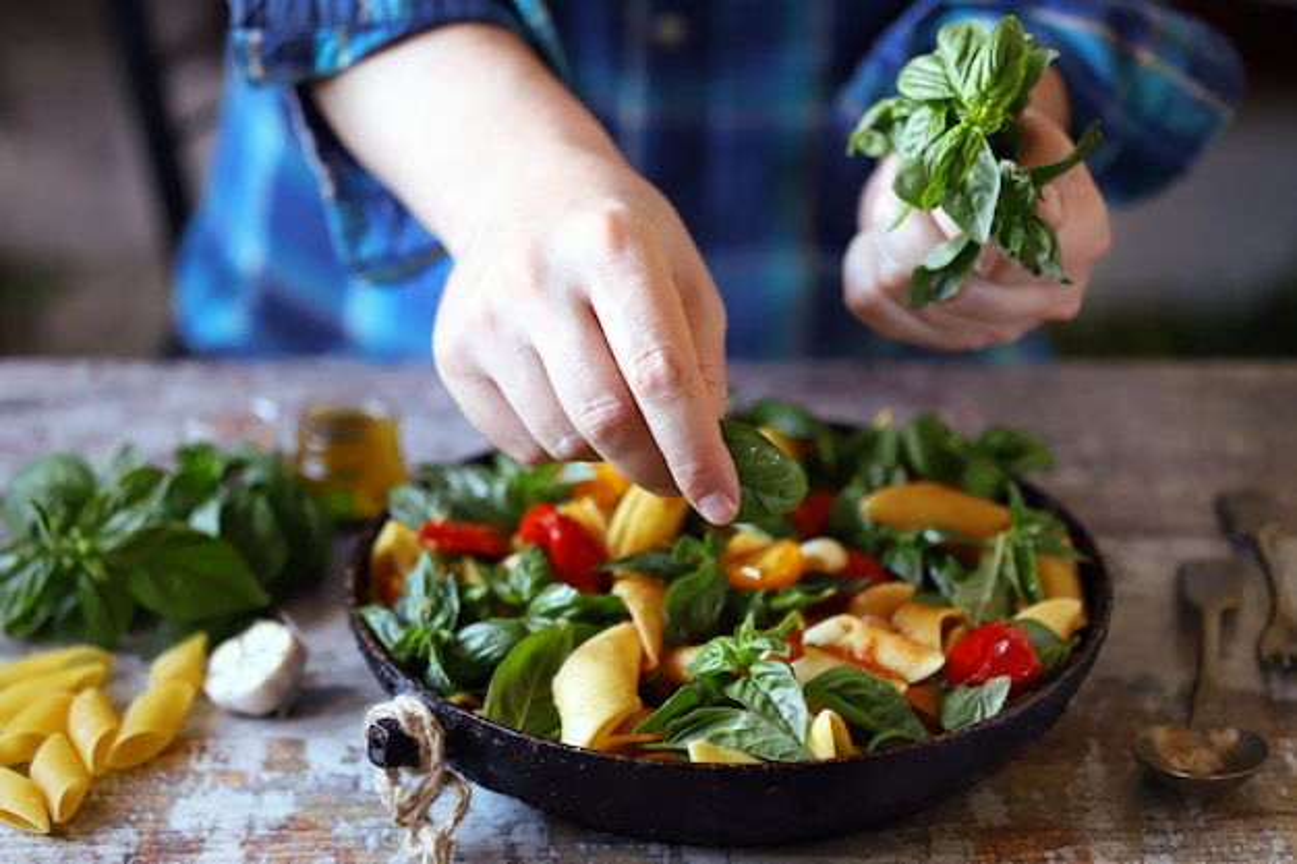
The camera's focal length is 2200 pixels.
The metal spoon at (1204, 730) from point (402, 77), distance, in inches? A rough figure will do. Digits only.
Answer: 16
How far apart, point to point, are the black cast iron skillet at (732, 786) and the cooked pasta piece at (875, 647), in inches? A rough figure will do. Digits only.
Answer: 3
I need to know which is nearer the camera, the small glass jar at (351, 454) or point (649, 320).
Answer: point (649, 320)
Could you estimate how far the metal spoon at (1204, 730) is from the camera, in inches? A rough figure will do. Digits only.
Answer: 32
